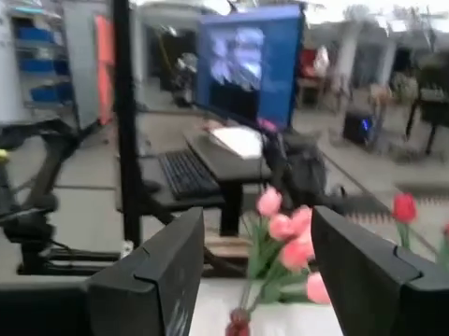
Estimate depth: the surface at (x=174, y=246). Report lengths in cm. Round it.
=> 7 cm
I want to know how far the surface at (x=92, y=189) is from the camera. Report lengths in cm. Round it.
=> 298 cm
how far the surface at (x=356, y=270) from the surface at (x=50, y=123)
Report lengths in cm. Round it.
=> 78 cm
Tell me by how much the surface at (x=50, y=123) is farther from the camera than the surface at (x=356, y=270). Report lengths in cm. Round it.
=> 64 cm
Has the surface at (x=141, y=189) got more than 28 cm of space between it and the camera?
=> Yes
